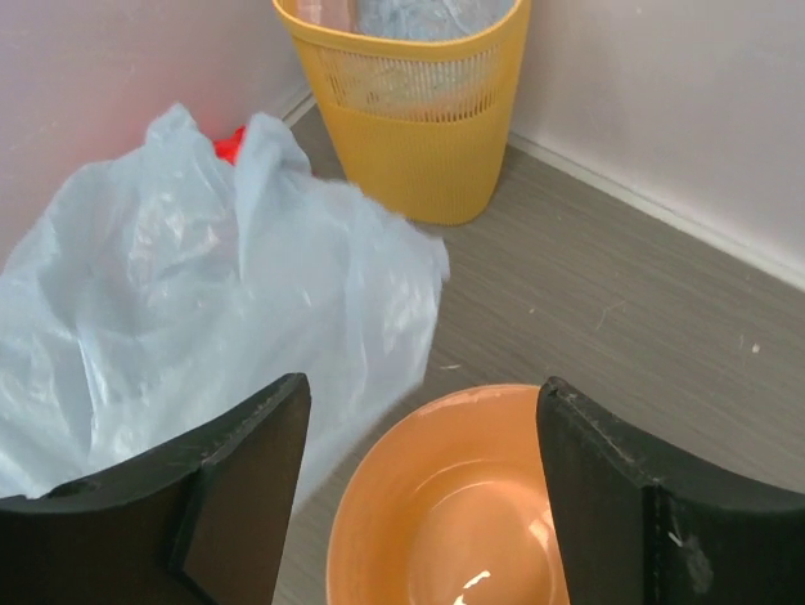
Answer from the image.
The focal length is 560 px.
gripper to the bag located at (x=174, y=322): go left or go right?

left

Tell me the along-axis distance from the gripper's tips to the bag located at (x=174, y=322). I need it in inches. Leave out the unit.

1.9

